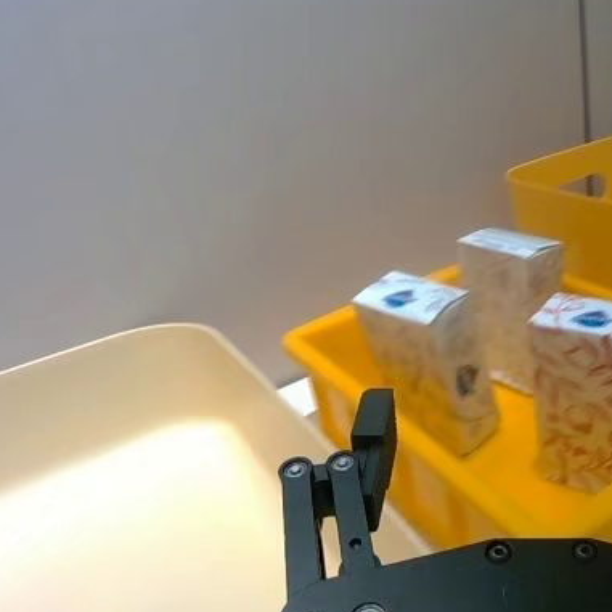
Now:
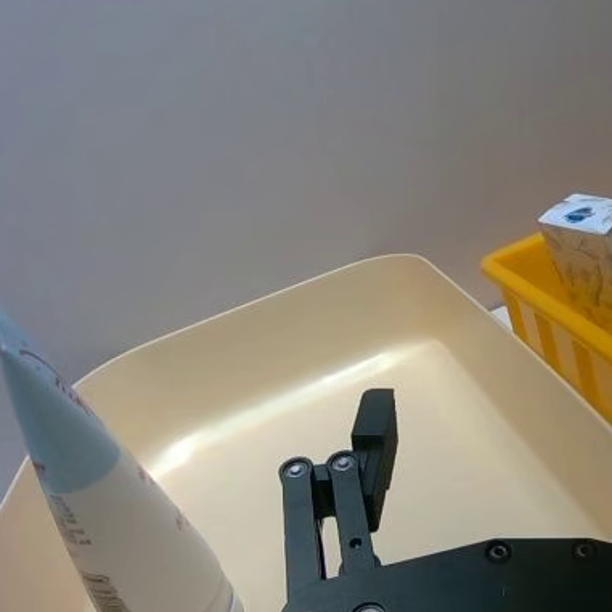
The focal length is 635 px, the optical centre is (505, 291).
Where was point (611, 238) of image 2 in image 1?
[434, 328]
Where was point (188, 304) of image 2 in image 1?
out of view
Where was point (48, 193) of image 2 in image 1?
out of view
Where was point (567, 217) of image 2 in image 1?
[387, 300]
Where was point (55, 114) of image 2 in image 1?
out of view
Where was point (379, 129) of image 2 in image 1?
[165, 179]
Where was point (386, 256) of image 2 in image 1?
[166, 326]
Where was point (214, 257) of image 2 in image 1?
out of view
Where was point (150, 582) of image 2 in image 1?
out of view
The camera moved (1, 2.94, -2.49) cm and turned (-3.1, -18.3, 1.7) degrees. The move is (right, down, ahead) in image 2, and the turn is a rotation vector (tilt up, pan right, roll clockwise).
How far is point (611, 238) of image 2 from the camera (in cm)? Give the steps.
Same point in image 1: (434, 328)
Lens distortion: small
Without the rotation = (434, 328) rotated by (3.1, 18.3, -1.7) degrees = (640, 293)
Disparity in y = 293 - 238 = 55 px
Pixels from centre = 293 - 291 = 2 px
Depth = (focal length * move down - pixels from centre * move ahead) / disparity = (635 * 2.94 - 2 * (-2.49)) / 55 = (1866.9 - (-4.98)) / 55 = 1871.88 / 55 = 34.0 cm
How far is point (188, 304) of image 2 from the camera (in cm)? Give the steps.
Same point in image 1: out of view, so can't triangulate
Depth: about 44.1 cm
